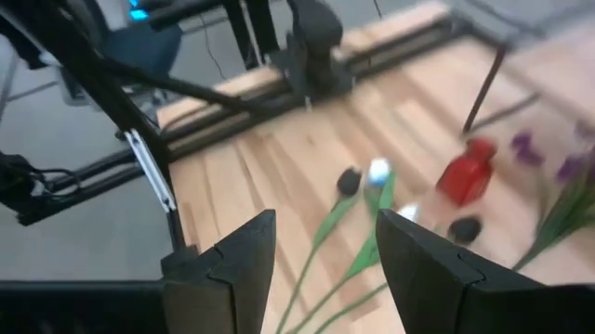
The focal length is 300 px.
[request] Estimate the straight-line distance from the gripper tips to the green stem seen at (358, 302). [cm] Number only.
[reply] 34.1
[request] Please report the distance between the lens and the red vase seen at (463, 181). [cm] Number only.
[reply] 42.3
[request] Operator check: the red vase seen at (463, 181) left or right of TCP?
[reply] right
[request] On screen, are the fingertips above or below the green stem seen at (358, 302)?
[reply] above
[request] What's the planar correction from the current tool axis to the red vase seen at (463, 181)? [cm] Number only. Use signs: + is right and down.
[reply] (22.1, 11.0)
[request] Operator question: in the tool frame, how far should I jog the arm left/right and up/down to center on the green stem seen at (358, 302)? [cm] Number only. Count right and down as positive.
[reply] (6.9, 25.3)
